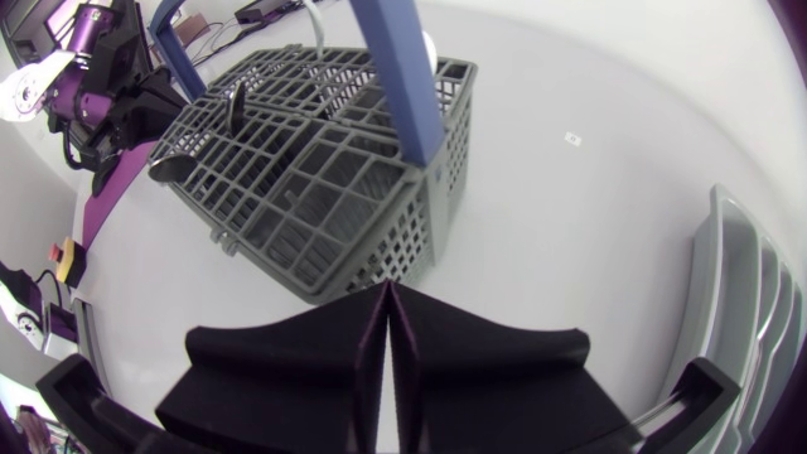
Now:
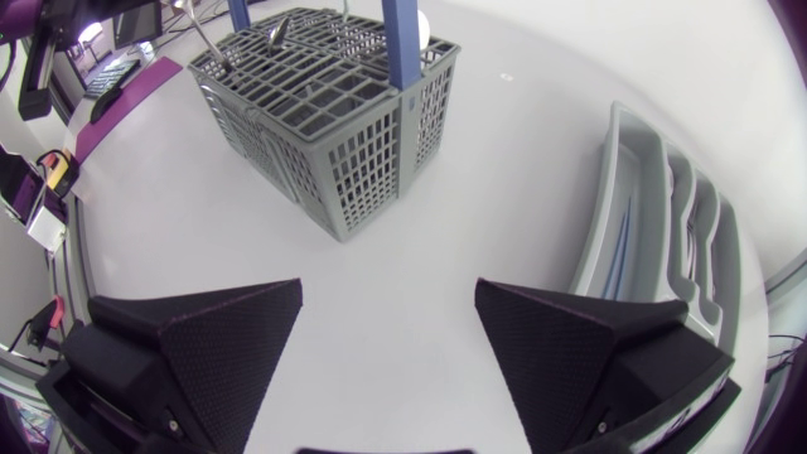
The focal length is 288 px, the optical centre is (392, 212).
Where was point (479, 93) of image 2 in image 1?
[540, 183]
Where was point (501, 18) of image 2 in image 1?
[545, 27]
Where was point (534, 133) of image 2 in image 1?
[614, 250]
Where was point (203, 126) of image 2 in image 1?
[185, 242]
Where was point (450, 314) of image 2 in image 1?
out of view
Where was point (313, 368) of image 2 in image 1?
out of view
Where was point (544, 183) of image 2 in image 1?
[618, 345]
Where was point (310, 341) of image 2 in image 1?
out of view
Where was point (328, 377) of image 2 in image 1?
out of view
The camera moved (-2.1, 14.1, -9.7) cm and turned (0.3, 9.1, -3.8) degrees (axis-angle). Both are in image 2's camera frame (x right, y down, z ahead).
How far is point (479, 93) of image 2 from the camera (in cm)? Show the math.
In image 1: (540, 183)
Lens distortion: too large to triangulate
Depth by eye ≈ 34.7 cm
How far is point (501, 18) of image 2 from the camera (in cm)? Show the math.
In image 1: (545, 27)
Lens distortion: too large to triangulate
Depth by eye ≈ 52.7 cm
